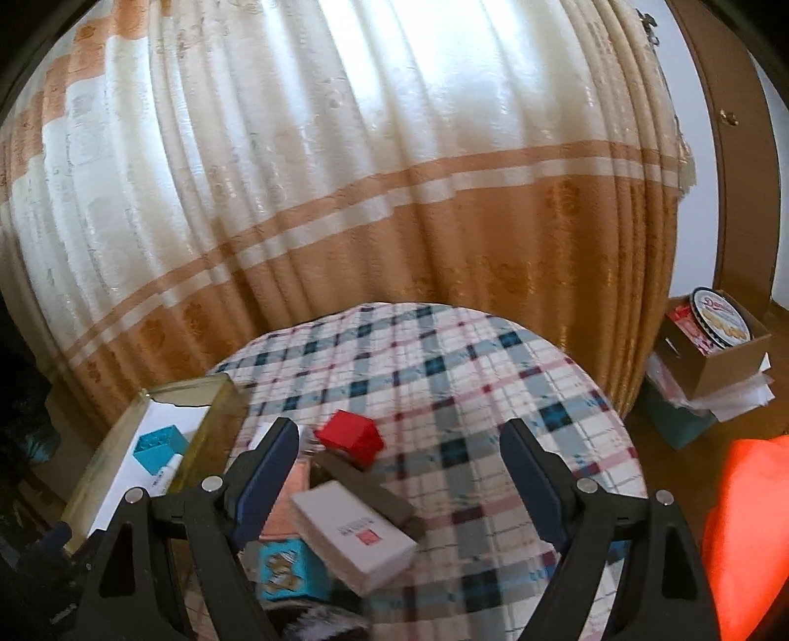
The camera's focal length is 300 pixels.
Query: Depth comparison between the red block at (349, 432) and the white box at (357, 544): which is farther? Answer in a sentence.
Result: Depth comparison of the red block at (349, 432) and the white box at (357, 544): the farther is the red block.
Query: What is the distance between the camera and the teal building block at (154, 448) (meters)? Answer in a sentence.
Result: Looking through the camera, the teal building block at (154, 448) is about 0.224 m away.
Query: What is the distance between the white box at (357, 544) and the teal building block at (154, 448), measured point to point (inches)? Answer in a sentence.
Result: The estimated distance from the teal building block at (154, 448) to the white box at (357, 544) is 9.8 in.
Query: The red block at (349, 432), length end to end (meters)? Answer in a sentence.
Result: Tip to tip, the red block at (349, 432) measures about 0.047 m.
